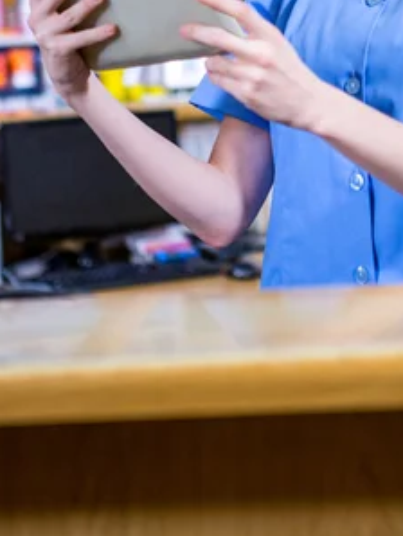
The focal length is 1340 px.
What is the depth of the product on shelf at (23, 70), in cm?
598.0
